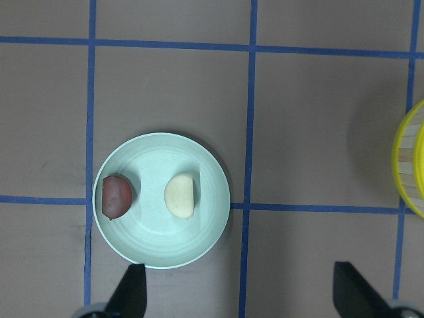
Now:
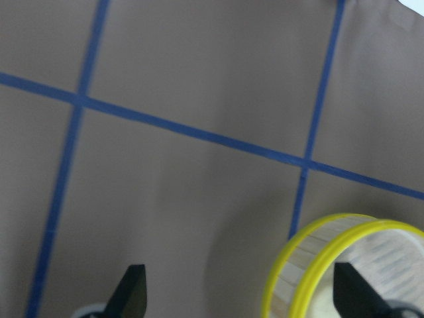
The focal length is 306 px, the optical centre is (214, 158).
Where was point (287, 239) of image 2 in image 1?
[405, 113]
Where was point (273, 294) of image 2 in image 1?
[400, 148]
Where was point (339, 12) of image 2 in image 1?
out of view
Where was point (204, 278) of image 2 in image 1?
[347, 145]
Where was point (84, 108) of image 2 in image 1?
[255, 51]
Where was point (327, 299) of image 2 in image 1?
out of view
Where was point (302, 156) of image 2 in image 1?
[408, 50]
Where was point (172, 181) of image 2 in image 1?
[315, 86]
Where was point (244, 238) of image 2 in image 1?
[371, 116]
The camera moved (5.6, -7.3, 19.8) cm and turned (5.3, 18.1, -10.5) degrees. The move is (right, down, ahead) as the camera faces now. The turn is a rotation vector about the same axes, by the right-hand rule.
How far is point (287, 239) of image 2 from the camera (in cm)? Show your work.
In image 1: (405, 113)
Lens distortion: small
Without the rotation = (405, 113) rotated by (-5.3, -18.1, 10.5) degrees = (291, 168)
Shift in y = 168 - 239 = -71 px
Pixels from centre = 168 - 158 = 10 px
Depth = (focal length * move down - pixels from centre * move ahead) / shift = (306 * (-7.3) - 10 * 19.8) / (-71) = (-2233.8 - 198) / (-71) = -2431.8 / (-71) = 34.3 cm
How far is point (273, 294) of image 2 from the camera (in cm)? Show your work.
In image 1: (400, 148)
Lens distortion: small
Without the rotation = (400, 148) rotated by (-5.3, -18.1, 10.5) degrees = (283, 198)
Shift in y = 198 - 294 = -96 px
Pixels from centre = 198 - 158 = 40 px
Depth = (focal length * move down - pixels from centre * move ahead) / shift = (306 * (-7.3) - 40 * 19.8) / (-96) = (-2233.8 - 792) / (-96) = -3025.8 / (-96) = 31.5 cm
